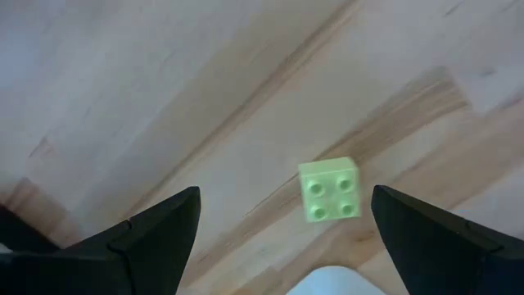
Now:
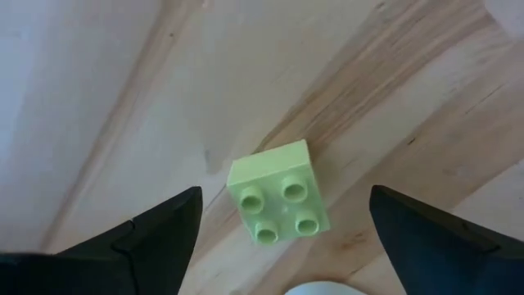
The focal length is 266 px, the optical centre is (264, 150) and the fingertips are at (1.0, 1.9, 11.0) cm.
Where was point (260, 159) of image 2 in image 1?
[320, 164]
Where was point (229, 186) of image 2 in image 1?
[303, 176]
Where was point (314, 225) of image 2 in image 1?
[351, 211]
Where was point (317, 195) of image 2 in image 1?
[357, 190]
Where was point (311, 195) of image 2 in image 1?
[354, 189]
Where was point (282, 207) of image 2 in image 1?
[332, 195]
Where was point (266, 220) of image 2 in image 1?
[321, 203]
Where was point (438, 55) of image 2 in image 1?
[434, 119]
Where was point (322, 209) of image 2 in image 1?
[357, 202]
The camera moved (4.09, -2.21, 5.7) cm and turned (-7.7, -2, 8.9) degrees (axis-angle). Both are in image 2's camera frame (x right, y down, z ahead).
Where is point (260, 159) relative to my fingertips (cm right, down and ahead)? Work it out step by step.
In image 1: (320, 164)
Lens distortion: small
Without the rotation = (320, 164) rotated by (7.7, 2, -8.9) degrees = (329, 119)
Disparity in x = 329 - 260 = 69 px
Pixels from centre = 329 - 264 = 65 px
Depth = (focal length × move right - pixels from centre × move ahead) / disparity = (266 × 4.09 - 65 × 5.7) / 69 = (1087.94 - 370.5) / 69 = 717.44 / 69 = 10.4 cm
Right of the camera = (x - centre x) × depth / focal length = (260 - 264) × 10.4 / 266 = -0.2 cm
Down from the camera = (y - centre y) × depth / focal length = (159 - 150) × 10.4 / 266 = 0.4 cm
From the fingertips = (right, down, depth) - fingertips = (-0.2, 0.4, 10.4) - (1.0, 1.9, 11.0) = (-1.2, -1.5, -0.6) cm
Between the fingers? maybe
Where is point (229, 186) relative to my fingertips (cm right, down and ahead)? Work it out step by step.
In image 1: (303, 176)
Lens distortion: small
Without the rotation = (303, 176) rotated by (7.7, 2, -8.9) degrees = (313, 133)
Disparity in x = 313 - 229 = 84 px
Pixels from centre = 313 - 264 = 49 px
Depth = (focal length × move right - pixels from centre × move ahead) / disparity = (266 × 4.09 - 49 × 5.7) / 84 = (1087.94 - 279.3) / 84 = 808.64 / 84 = 9.6 cm
Right of the camera = (x - centre x) × depth / focal length = (229 - 264) × 9.6 / 266 = -1.3 cm
Down from the camera = (y - centre y) × depth / focal length = (186 - 150) × 9.6 / 266 = 1.3 cm
From the fingertips = (right, down, depth) - fingertips = (-1.3, 1.3, 9.6) - (1.0, 1.9, 11.0) = (-2.3, -0.6, -1.4) cm
Between the fingers? maybe
